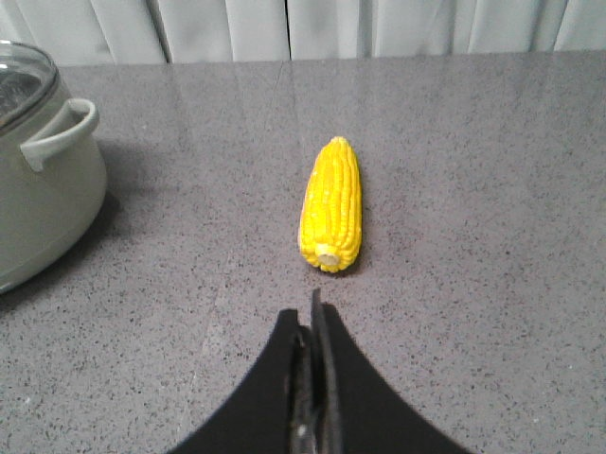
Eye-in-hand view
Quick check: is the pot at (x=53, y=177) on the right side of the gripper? Nope
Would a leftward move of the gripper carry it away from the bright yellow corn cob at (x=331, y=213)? Yep
